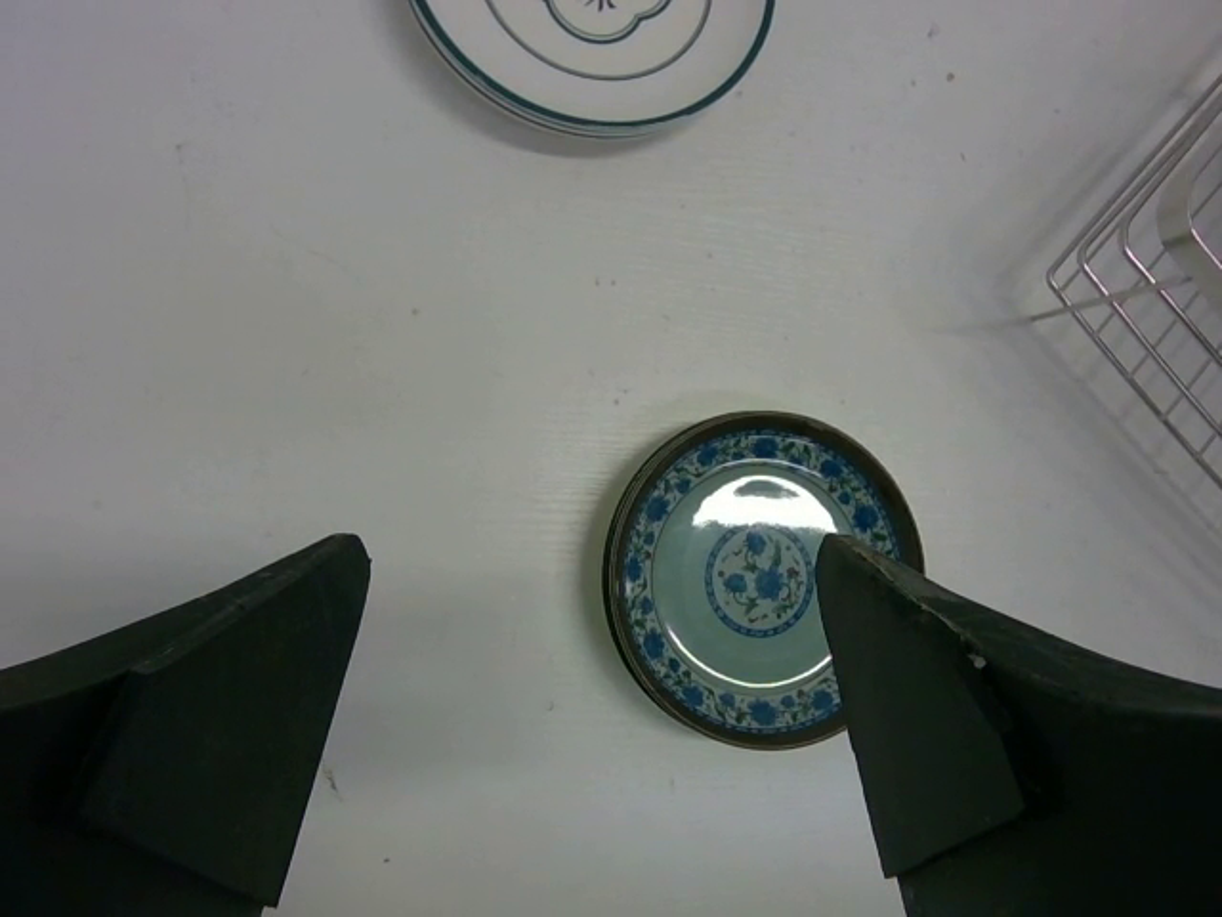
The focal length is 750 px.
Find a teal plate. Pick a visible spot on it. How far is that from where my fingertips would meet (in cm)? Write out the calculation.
Where the fingertips would meet: at (586, 551), depth ≈ 14.9 cm
Teal plate: at (722, 520), depth ≈ 33.8 cm
Ahead = object depth - fingertip depth = 33.8 - 14.9 = 18.9 cm
Right of the fingertips ≈ 5.4 cm
Down from the fingertips ≈ 0.7 cm
Distance = √(ahead² + right² + down²) = √(18.9² + 5.4² + 0.7²) = 19.7 cm
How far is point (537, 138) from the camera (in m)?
0.351
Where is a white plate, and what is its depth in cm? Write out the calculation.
Position in the image: (600, 67)
Edges: (455, 67), (747, 67)
Span in the image = 747 - 455 = 292 px
True span ≈ 13.7 cm
Distance from the camera = focal length · true span / span in the image = 750 · 13.7 / 292 = 35.2 cm
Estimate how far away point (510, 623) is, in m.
0.328
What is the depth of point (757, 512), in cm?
34.2
